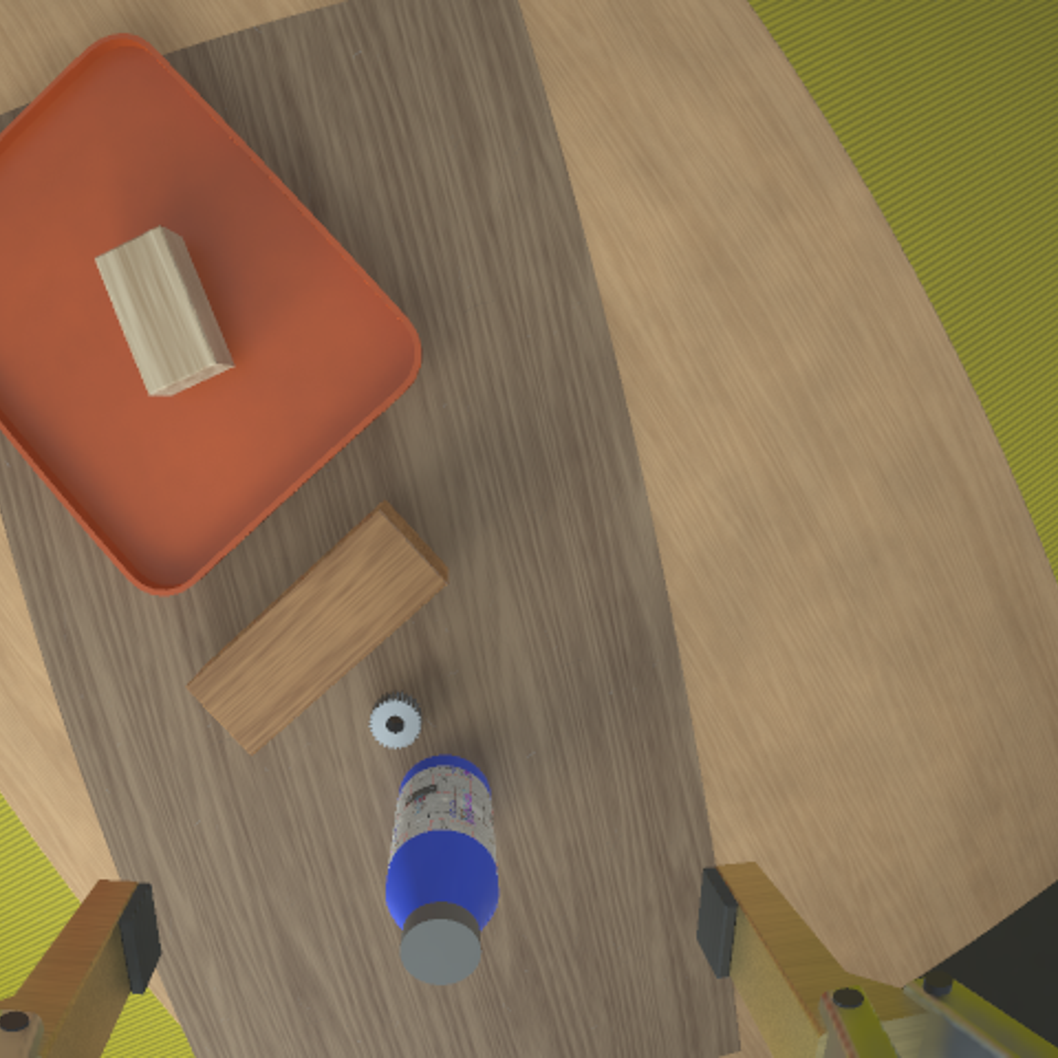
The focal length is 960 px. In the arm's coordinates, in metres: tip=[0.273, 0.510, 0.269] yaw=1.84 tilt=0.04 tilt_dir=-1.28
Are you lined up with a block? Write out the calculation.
Block: at (320, 629)
Where the gripper would land: (444, 593)
Gap right in the image ≈ -0.055 m
Gap up in the image ≈ -0.008 m
Image right, in the arm's axes = (cos(yaw), sin(yaw)) = (cos(1.84), sin(1.84)) = (-0.266, 0.964)
Image up, in the arm's axes = (-sin(yaw), cos(yaw)) = (-0.964, -0.266)
Move = gap right × image right + gap up × image up = -0.055 × (-0.266, 0.964) + (-0.008) × (-0.964, -0.266) = (0.022, -0.051) m
Goal = tip + move = (0.273, 0.510) + (0.022, -0.051) = (0.295, 0.459) m
Distance to move = √(0.022² + (-0.051)²) = 0.056 m
Lined up (within 0.02 m)? 0.056 ≥ 0.02, so no
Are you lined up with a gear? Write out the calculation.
Gear: at (395, 730)
Where the gripper would land: (444, 593)
Gap right in the image ≈ -0.026 m
Gap up in the image ≈ -0.067 m
Image right, in the arm's axes = (cos(yaw), sin(yaw)) = (cos(1.84), sin(1.84)) = (-0.266, 0.964)
Image up, in the arm's axes = (-sin(yaw), cos(yaw)) = (-0.964, -0.266)
Move = gap right × image right + gap up × image up = -0.026 × (-0.266, 0.964) + (-0.067) × (-0.964, -0.266) = (0.072, -0.007) m
Goal = tip + move = (0.273, 0.510) + (0.072, -0.007) = (0.345, 0.503) m
Distance to move = √(0.072² + (-0.007)²) = 0.072 m
Lined up (within 0.02 m)? 0.072 ≥ 0.02, so no
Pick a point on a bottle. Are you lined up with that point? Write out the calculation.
Bottle: at (441, 869)
Where the gripper would land: (444, 593)
Gap right in the image ≈ -0.001 m
Gap up in the image ≈ -0.088 m
Image right, in the arm's axes = (cos(yaw), sin(yaw)) = (cos(1.84), sin(1.84)) = (-0.266, 0.964)
Image up, in the arm's axes = (-sin(yaw), cos(yaw)) = (-0.964, -0.266)
Move = gap right × image right + gap up × image up = -0.001 × (-0.266, 0.964) + (-0.088) × (-0.964, -0.266) = (0.085, 0.022) m
Goal = tip + move = (0.273, 0.510) + (0.085, 0.022) = (0.358, 0.532) m
Distance to move = √(0.085² + 0.022²) = 0.088 m
Lined up (within 0.02 m)? 0.088 ≥ 0.02, so no
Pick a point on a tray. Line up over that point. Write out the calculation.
Tray: at (67, 344)
Where the gripper would land: (444, 593)
Gap right in the image ≈ -0.184 m
Gap up in the image ≈ 0.126 m
Image right, in the arm's axes = (cos(yaw), sin(yaw)) = (cos(1.84), sin(1.84)) = (-0.266, 0.964)
Image up, in the arm's axes = (-sin(yaw), cos(yaw)) = (-0.964, -0.266)
Move = gap right × image right + gap up × image up = -0.184 × (-0.266, 0.964) + 0.126 × (-0.964, -0.266) = (-0.073, -0.211) m
Goal = tip + move = (0.273, 0.510) + (-0.073, -0.211) = (0.200, 0.299) m
Distance to move = √((-0.073)² + (-0.211)²) = 0.223 m
Lined up already (within 0.02 m)? 0.223 ≥ 0.02, so no
